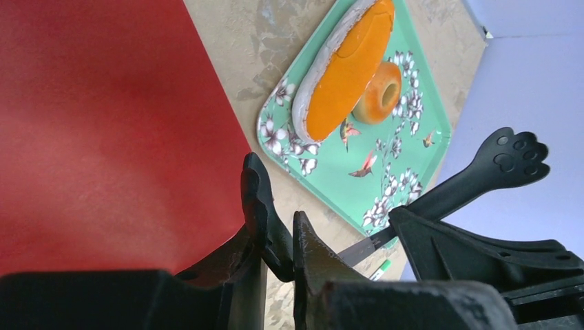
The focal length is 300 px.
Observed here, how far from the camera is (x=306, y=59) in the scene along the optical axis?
14.38 inches

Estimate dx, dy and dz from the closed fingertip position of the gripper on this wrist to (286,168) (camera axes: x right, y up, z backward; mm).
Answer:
(-5, 24, -232)

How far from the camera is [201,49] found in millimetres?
218

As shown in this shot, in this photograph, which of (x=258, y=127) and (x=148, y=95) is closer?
(x=148, y=95)

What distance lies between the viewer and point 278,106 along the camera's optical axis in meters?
0.357

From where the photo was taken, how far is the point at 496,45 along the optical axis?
71.1 centimetres

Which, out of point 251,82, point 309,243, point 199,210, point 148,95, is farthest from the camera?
point 251,82

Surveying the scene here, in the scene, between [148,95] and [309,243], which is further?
[148,95]

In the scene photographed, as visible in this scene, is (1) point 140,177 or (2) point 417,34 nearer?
(1) point 140,177

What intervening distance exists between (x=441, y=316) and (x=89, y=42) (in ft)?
0.719

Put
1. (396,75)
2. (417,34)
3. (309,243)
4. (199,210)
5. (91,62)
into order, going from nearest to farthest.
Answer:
(309,243)
(91,62)
(199,210)
(396,75)
(417,34)

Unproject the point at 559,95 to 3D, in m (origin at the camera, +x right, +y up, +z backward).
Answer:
(0.546, 0.150, -0.608)

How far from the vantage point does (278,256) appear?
4.09 inches

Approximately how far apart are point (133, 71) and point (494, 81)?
0.782 m

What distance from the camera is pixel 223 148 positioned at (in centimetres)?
25.4

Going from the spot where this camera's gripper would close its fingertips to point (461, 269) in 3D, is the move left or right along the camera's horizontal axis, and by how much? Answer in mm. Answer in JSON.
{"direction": "right", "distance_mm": 131}

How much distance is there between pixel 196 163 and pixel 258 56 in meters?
0.152

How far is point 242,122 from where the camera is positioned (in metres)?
0.336

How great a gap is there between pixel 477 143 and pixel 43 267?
789 millimetres

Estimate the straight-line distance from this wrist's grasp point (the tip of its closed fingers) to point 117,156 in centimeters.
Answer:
13.0

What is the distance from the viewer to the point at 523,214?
60.8cm

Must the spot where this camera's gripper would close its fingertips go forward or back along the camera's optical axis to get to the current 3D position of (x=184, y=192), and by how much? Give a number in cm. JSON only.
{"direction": "forward", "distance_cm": 9.3}

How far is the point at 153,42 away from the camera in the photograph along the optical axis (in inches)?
7.74

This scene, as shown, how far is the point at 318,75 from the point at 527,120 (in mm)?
563

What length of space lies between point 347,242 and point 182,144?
15.40 inches

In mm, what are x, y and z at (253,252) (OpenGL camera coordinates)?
(-13, -26, -92)

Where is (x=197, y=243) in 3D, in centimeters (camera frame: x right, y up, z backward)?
(-8.8, -6.7, -26.3)
